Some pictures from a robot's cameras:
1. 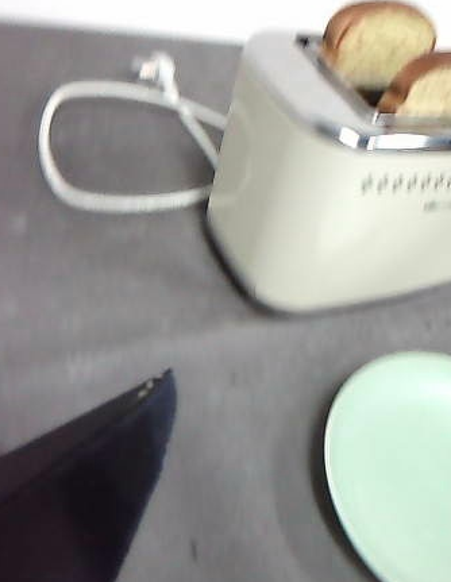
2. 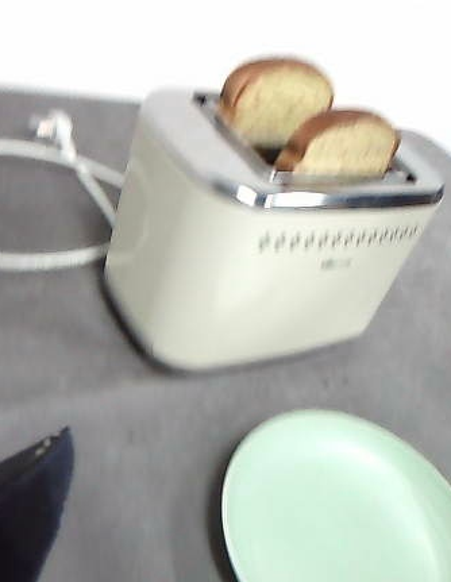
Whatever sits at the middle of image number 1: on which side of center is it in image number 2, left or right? left
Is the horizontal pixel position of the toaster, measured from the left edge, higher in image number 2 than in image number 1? no
